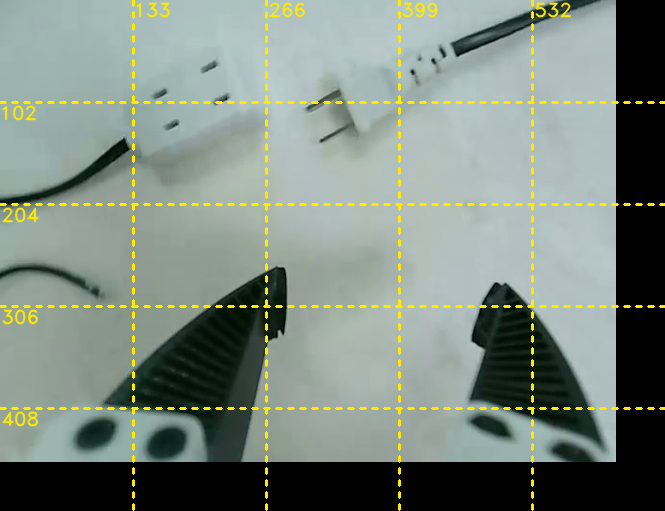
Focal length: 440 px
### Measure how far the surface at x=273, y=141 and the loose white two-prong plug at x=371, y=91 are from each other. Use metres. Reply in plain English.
Approximately 0.042 m.

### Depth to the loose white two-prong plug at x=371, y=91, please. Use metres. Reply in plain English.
Roughly 0.162 m from the viewpoint.

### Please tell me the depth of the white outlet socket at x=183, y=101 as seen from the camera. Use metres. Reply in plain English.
About 0.181 m.

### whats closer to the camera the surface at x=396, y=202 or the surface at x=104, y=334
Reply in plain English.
The surface at x=396, y=202 is in front.

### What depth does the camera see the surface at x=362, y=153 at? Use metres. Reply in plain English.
Roughly 0.168 m from the viewpoint.

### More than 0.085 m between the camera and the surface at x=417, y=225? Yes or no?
Yes.

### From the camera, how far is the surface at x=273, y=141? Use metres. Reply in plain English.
Maybe 0.175 m.

